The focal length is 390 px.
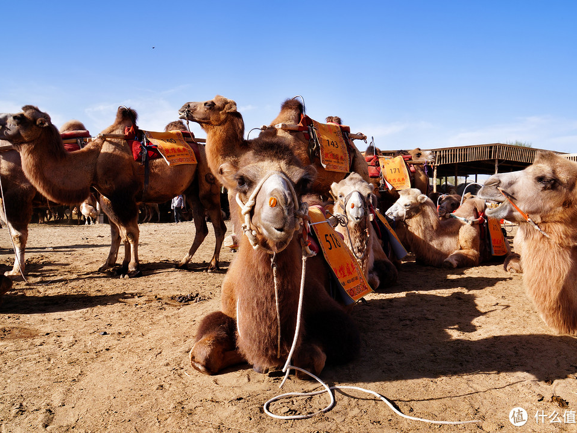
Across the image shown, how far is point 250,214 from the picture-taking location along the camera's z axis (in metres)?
2.32

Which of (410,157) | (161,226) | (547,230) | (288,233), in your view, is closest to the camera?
(288,233)

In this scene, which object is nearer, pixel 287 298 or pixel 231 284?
pixel 287 298

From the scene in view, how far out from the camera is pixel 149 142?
7091 millimetres

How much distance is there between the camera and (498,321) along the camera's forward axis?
4110 mm

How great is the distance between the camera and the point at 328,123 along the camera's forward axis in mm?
6915

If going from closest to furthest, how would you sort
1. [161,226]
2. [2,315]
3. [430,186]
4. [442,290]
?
1. [2,315]
2. [442,290]
3. [430,186]
4. [161,226]

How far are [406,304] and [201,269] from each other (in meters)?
4.08

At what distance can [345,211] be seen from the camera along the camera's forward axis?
5.09 metres

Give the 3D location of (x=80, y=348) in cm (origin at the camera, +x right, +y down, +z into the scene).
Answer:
(-189, 120, 354)

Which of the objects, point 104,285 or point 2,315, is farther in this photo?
point 104,285

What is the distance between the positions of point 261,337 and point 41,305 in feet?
13.3

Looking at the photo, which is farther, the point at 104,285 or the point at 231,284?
the point at 104,285

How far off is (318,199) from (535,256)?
2.37 metres

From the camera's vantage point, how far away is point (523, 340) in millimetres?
3504

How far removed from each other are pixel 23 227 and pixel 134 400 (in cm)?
556

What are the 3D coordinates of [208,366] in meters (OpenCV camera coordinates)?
(-0.55, 1.04, 2.69)

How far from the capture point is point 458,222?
7.97 m

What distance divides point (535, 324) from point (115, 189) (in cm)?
634

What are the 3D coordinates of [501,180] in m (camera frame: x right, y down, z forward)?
(1.93, -0.32, 3.56)

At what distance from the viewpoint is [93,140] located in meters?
7.11

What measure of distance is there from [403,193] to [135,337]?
573 cm

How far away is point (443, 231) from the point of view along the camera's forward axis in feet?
25.3
